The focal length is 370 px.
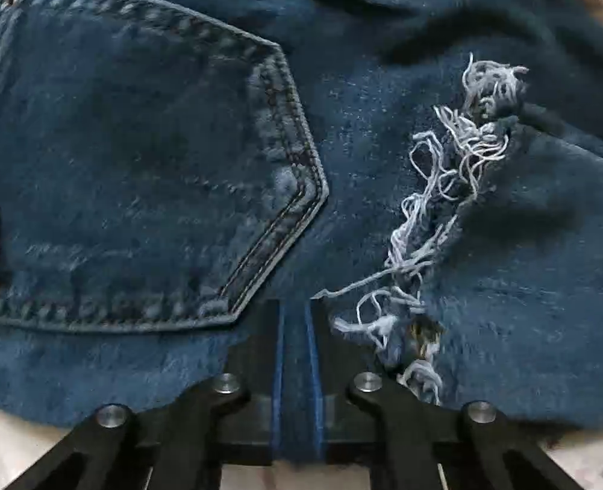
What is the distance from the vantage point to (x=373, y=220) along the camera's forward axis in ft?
0.38

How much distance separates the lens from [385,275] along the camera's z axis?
0.12 metres

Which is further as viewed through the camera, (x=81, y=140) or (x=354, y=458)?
(x=81, y=140)

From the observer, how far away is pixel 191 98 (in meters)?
0.10

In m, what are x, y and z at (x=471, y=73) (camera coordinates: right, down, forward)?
(0.061, -0.059, 0.111)

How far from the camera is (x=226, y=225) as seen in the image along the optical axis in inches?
4.40

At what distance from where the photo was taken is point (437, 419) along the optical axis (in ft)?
0.23

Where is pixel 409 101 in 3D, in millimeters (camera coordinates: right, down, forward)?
(37, -47, 113)

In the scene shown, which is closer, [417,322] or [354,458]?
[354,458]

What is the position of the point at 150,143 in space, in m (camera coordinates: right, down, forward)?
(-0.046, -0.031, 0.104)

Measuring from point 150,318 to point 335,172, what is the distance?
0.07m

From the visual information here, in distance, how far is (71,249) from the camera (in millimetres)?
101

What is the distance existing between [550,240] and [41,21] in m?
0.19

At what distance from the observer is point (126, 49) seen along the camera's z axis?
3.67 inches

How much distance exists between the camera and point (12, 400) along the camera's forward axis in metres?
0.10

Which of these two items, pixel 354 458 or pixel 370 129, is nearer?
pixel 354 458

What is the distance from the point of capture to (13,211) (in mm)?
94

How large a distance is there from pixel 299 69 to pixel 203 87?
1.27 inches

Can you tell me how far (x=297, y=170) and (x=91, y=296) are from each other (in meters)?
0.08

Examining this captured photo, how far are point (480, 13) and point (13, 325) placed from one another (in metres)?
0.20

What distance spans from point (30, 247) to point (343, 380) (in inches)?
4.10
